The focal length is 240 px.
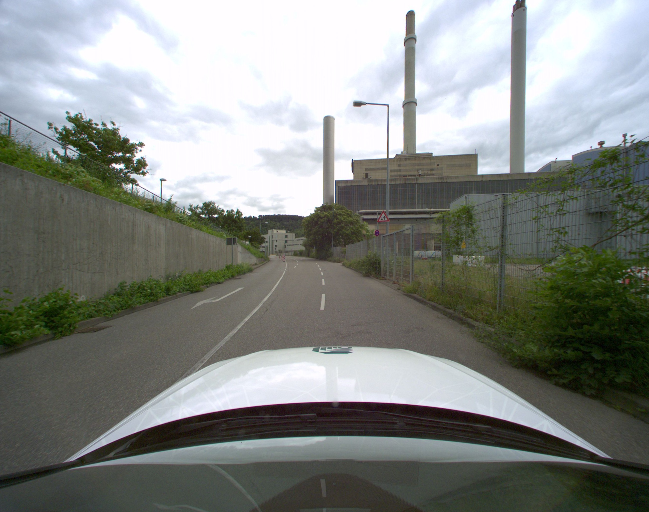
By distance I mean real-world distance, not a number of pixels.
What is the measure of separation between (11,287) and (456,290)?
10483 millimetres

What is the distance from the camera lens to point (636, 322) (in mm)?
2703

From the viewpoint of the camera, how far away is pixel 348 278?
1558cm

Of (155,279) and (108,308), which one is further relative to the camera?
(155,279)

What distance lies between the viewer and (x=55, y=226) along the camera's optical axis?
6276 millimetres

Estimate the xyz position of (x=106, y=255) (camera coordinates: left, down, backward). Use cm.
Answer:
(718, 4, -782)

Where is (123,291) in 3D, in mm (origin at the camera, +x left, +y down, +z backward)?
(6836, 1210, -8086)

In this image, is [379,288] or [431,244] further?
[379,288]

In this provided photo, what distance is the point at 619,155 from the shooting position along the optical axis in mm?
3002

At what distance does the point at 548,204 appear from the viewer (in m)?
3.96

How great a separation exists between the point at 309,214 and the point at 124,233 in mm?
42066

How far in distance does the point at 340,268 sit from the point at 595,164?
23.4 metres

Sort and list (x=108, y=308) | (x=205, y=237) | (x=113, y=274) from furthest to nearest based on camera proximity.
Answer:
(x=205, y=237), (x=113, y=274), (x=108, y=308)

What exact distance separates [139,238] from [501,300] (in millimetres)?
11841

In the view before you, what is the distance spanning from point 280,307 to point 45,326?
15.8 feet

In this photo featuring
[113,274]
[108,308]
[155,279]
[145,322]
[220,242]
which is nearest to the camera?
[145,322]

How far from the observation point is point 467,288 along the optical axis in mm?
6206

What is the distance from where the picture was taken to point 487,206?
5.51 metres

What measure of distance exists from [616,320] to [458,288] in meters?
3.88

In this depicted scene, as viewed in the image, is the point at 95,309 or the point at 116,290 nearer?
the point at 95,309

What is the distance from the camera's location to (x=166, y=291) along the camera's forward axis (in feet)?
29.9

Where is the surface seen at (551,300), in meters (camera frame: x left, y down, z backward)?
(-3.35, 0.69, -3.65)

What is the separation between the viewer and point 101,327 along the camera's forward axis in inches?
218
